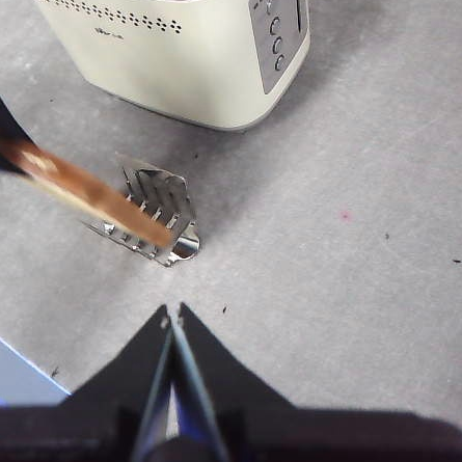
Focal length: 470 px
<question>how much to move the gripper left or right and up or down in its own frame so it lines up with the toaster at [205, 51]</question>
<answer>right: 2.4 centimetres, up: 6.7 centimetres</answer>
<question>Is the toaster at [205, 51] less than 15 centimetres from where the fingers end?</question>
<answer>nope</answer>
